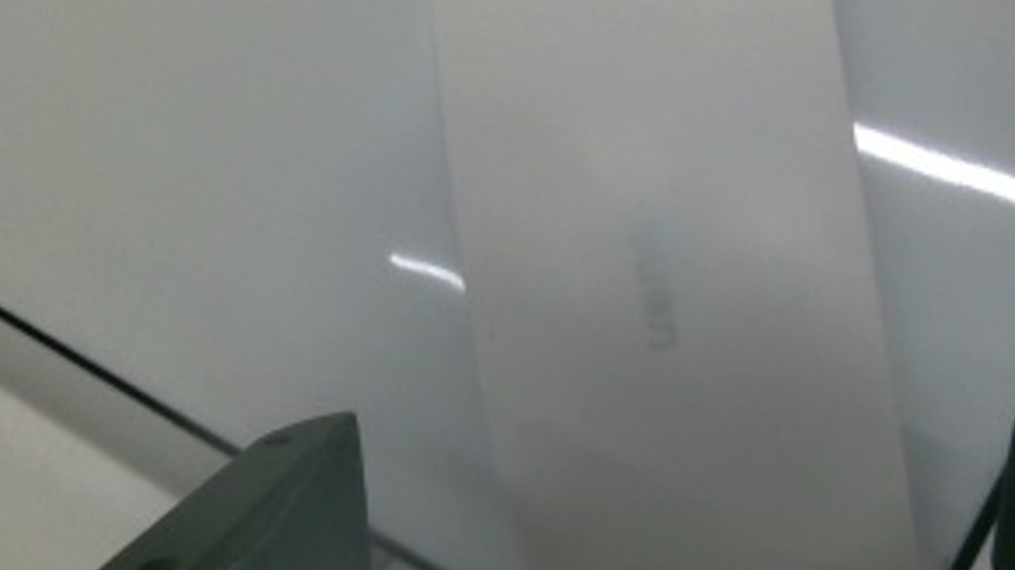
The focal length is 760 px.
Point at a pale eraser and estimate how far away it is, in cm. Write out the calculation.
Pixel: (680, 347)
Endpoints: (481, 369), (881, 303)
Apparent span = sqrt((881 - 481)^2 + (369 - 303)^2) = 405 px
Actual span ≈ 6.2 cm
Depth = focal length * actual span / apparent span = 760 * 6.2 / 405 = 11.6 cm
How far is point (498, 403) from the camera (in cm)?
12.3
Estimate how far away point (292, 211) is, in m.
0.156
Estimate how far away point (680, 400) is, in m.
0.117
